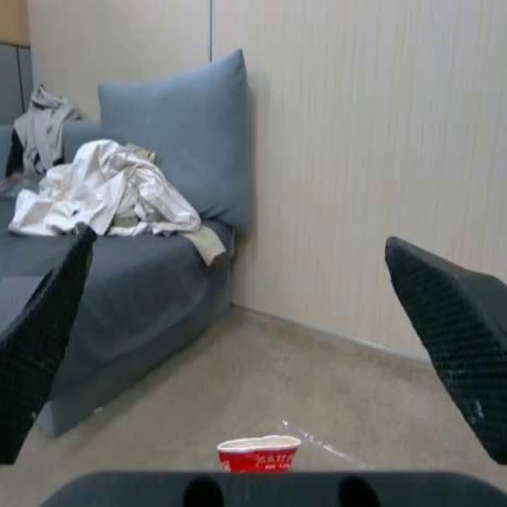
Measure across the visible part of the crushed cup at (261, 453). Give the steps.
Actual size: about 14.3 cm
Endpoints: (217, 453), (295, 453)
Apparent size = 295 - 217 = 78 px
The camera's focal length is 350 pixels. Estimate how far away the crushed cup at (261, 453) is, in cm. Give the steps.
Distance = focal length * actual size / apparent size = 350 * 14.3 / 78 = 64.2 cm
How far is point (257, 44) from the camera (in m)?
1.12
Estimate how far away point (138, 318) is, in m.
0.87
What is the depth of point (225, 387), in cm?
92.1
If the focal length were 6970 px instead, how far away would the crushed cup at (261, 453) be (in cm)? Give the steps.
Distance = focal length * actual size / apparent size = 6970 * 14.3 / 78 = 1277.8 cm
